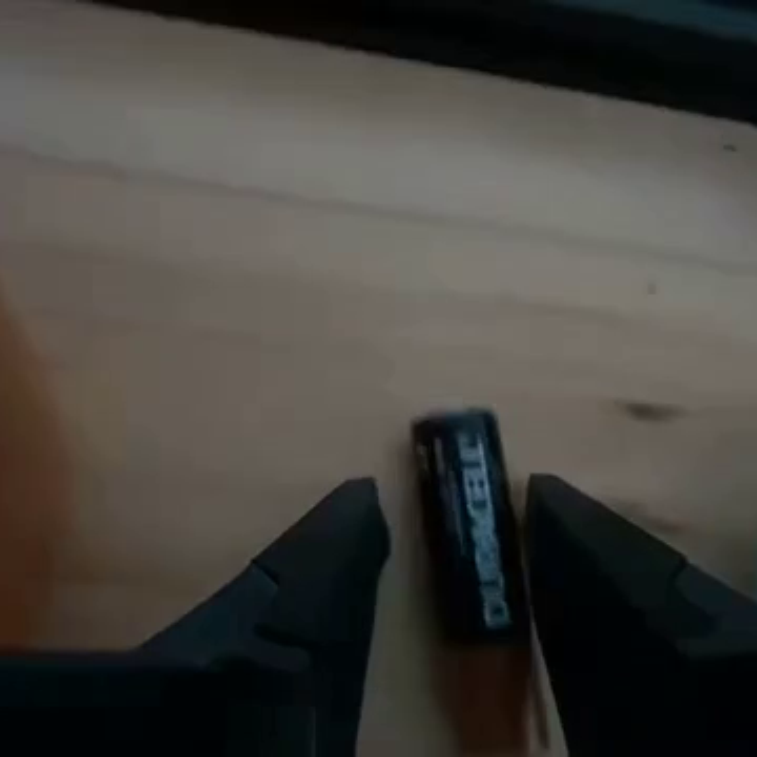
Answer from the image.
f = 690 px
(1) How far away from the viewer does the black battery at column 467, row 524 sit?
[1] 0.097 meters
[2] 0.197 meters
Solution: 1
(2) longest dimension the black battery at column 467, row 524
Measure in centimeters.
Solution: 3.2 centimeters
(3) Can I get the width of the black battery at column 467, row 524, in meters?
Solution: 0.013 meters
